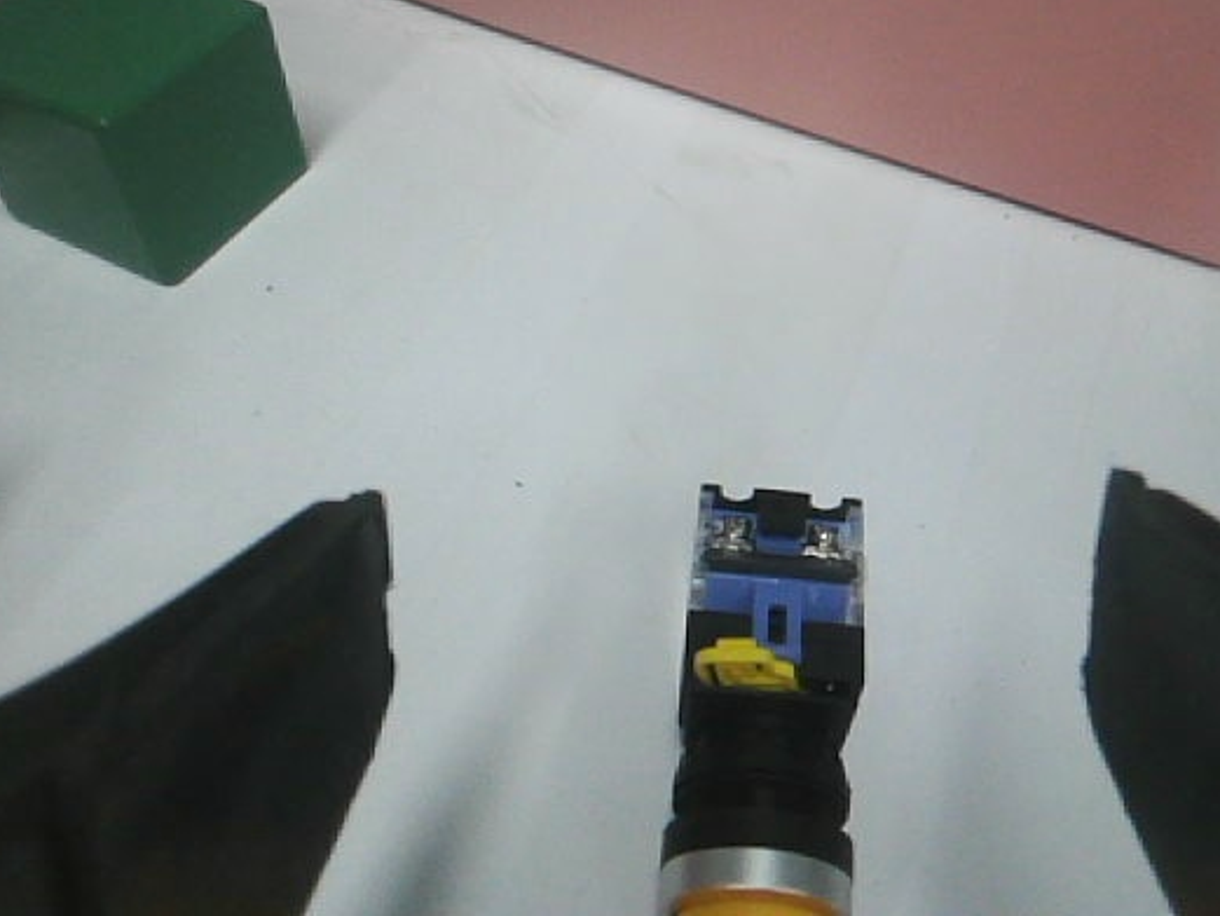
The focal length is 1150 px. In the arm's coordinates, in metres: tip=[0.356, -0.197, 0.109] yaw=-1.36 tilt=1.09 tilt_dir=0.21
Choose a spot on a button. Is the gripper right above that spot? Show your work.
Button: at (766, 708)
Where the gripper would land: (711, 854)
Error right in the image ≈ 0.008 m
Error up in the image ≈ 0.021 m
Image right, in the arm's axes = (cos(yaw), sin(yaw)) = (cos(-1.36), sin(-1.36)) = (0.209, -0.978)
Image up, in the arm's axes = (-sin(yaw), cos(yaw)) = (0.978, 0.209)
Move = error right * image right + error up * image up = 0.008 * (0.209, -0.978) + 0.021 * (0.978, 0.209) = (0.022, -0.003) m
Goal = tip + move = (0.356, -0.197) + (0.022, -0.003) = (0.378, -0.200) m
Distance to move = sqrt(0.022^2 + (-0.003)^2) = 0.022 m
Lined up (within 0.02 m)? 0.022 >= 0.02, so no
